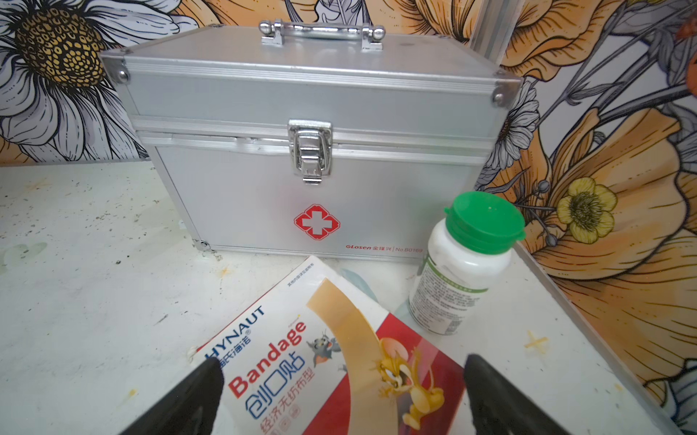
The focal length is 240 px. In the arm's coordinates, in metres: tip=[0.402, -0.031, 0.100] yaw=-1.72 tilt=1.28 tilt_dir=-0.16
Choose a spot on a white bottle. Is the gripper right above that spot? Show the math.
White bottle: at (460, 272)
Where the gripper would land: (341, 404)
Error right in the image ≈ 0.073 m
Error up in the image ≈ 0.058 m
Image right, in the arm's axes = (cos(yaw), sin(yaw)) = (cos(-1.72), sin(-1.72)) = (-0.149, -0.989)
Image up, in the arm's axes = (-sin(yaw), cos(yaw)) = (0.989, -0.149)
Move = error right × image right + error up × image up = 0.073 × (-0.149, -0.989) + 0.058 × (0.989, -0.149) = (0.046, -0.081) m
Target = tip + move = (0.402, -0.031) + (0.046, -0.081) = (0.448, -0.112) m
Length of the move = √(0.046² + (-0.081)²) = 0.093 m
Lined up (within 0.02 m)? 0.093 ≥ 0.02, so no
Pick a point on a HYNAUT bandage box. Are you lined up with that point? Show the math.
HYNAUT bandage box: at (321, 357)
Where the gripper would land: (341, 404)
Error right in the image ≈ -0.012 m
Error up in the image ≈ 0.021 m
Image right, in the arm's axes = (cos(yaw), sin(yaw)) = (cos(-1.72), sin(-1.72)) = (-0.149, -0.989)
Image up, in the arm's axes = (-sin(yaw), cos(yaw)) = (0.989, -0.149)
Move = error right × image right + error up × image up = -0.012 × (-0.149, -0.989) + 0.021 × (0.989, -0.149) = (0.023, 0.009) m
Target = tip + move = (0.402, -0.031) + (0.023, 0.009) = (0.425, -0.022) m
Length of the move = √(0.023² + 0.009²) = 0.025 m
Lined up (within 0.02 m)? 0.025 ≥ 0.02, so no
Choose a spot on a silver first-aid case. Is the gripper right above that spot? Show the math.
Silver first-aid case: at (313, 150)
Where the gripper would land: (341, 404)
Error right in the image ≈ -0.021 m
Error up in the image ≈ 0.121 m
Image right, in the arm's axes = (cos(yaw), sin(yaw)) = (cos(-1.72), sin(-1.72)) = (-0.149, -0.989)
Image up, in the arm's axes = (-sin(yaw), cos(yaw)) = (0.989, -0.149)
Move = error right × image right + error up × image up = -0.021 × (-0.149, -0.989) + 0.121 × (0.989, -0.149) = (0.123, 0.003) m
Target = tip + move = (0.402, -0.031) + (0.123, 0.003) = (0.525, -0.028) m
Length of the move = √(0.123² + 0.003²) = 0.123 m
Lined up (within 0.02 m)? 0.123 ≥ 0.02, so no
